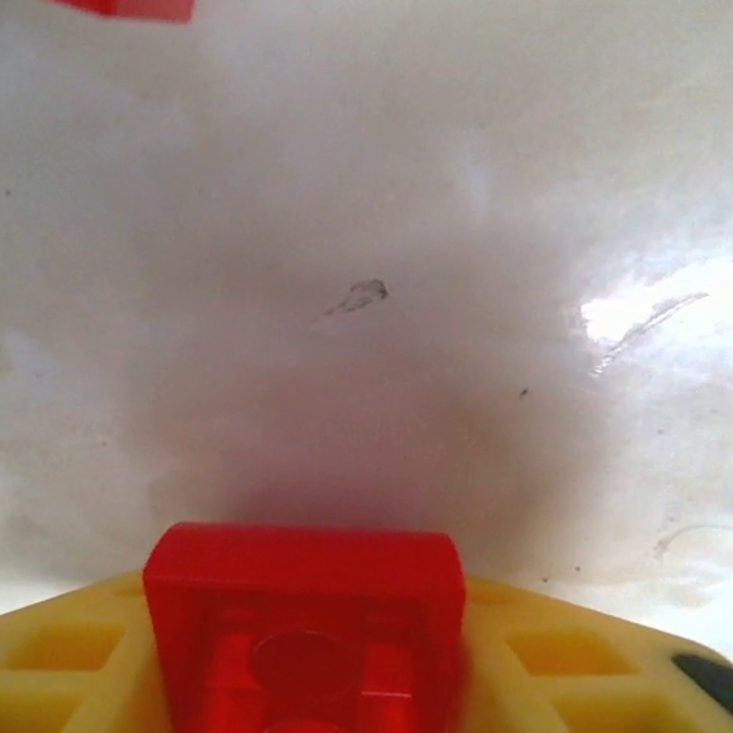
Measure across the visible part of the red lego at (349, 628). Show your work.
Actual size ≈ 3.4 cm
Opposite edges: (154, 628), (459, 628)
Size in pixels = 459 - 154 = 305 px
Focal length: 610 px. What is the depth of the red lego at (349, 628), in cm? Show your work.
Distance = focal length * actual size / size in pixels = 610 * 3.4 / 305 = 6.8 cm
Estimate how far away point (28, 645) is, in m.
0.067
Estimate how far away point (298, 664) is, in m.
0.071
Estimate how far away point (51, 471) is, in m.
0.087
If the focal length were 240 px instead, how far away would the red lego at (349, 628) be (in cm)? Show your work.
Distance = focal length * actual size / size in pixels = 240 * 3.4 / 305 = 2.7 cm
